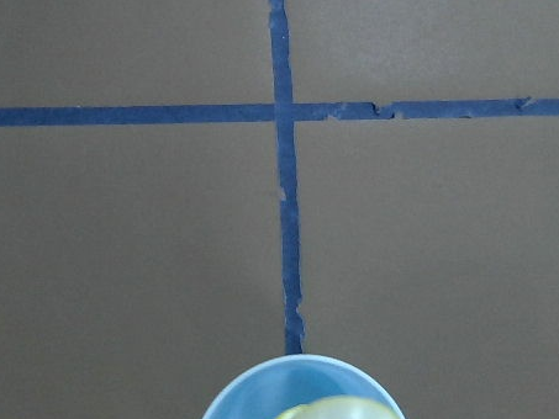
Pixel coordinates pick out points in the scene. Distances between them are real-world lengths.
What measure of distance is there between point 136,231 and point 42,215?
4.6 cm

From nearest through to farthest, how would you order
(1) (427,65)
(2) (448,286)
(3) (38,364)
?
(3) (38,364) → (2) (448,286) → (1) (427,65)

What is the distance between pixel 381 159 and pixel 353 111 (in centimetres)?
3.0

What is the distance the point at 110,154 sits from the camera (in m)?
0.287

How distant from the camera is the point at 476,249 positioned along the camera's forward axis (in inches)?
11.47

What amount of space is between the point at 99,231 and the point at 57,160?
0.042 m

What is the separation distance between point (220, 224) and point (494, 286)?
142 millimetres

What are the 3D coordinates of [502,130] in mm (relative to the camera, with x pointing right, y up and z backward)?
(119, 43, -304)

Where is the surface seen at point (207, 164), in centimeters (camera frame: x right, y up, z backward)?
(-3.6, 2.3, -29.0)

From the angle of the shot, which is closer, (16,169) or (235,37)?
(16,169)

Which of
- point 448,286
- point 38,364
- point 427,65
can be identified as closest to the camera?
point 38,364

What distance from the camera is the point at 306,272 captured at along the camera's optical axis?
28.3 centimetres

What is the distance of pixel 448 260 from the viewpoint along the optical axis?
0.289 metres

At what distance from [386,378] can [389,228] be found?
74 mm

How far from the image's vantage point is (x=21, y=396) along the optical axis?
264mm

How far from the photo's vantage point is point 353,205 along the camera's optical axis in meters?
0.291

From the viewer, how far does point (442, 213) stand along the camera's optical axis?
0.963 feet

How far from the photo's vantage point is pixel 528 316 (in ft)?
0.942

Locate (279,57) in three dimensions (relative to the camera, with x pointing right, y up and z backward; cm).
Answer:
(0.0, 8.1, -30.3)

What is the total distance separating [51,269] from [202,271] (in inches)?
2.85

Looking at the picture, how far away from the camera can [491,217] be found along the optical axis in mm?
295

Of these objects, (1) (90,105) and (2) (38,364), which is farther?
(1) (90,105)

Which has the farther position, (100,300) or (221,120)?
(221,120)
